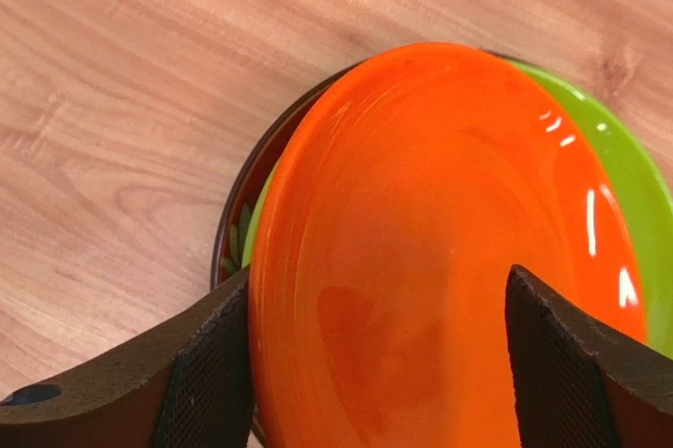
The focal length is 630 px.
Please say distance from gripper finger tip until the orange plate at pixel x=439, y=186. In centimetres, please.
3.0cm
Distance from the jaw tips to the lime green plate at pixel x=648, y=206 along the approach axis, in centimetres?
5.9cm
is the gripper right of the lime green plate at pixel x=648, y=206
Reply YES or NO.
NO
